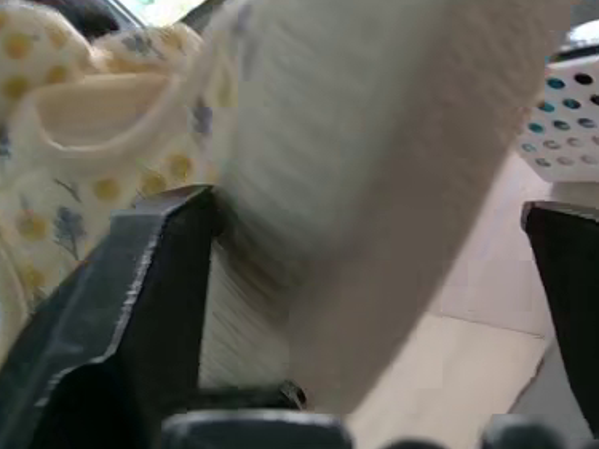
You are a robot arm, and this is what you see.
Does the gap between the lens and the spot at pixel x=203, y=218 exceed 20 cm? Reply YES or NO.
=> NO
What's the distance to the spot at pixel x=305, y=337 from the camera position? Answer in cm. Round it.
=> 10 cm
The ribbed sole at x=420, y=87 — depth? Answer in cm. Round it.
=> 8 cm
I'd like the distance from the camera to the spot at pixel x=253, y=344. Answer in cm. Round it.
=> 11 cm
